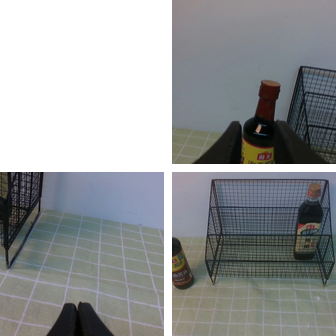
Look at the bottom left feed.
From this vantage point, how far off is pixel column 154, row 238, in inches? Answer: 22.7 in
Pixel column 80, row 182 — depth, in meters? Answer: 0.557 m
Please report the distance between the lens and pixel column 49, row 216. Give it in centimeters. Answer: 55.7 cm
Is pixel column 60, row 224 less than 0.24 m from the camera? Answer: nope
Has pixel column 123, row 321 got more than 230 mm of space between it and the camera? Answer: yep
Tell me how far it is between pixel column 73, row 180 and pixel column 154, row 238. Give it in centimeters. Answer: 24.3 cm
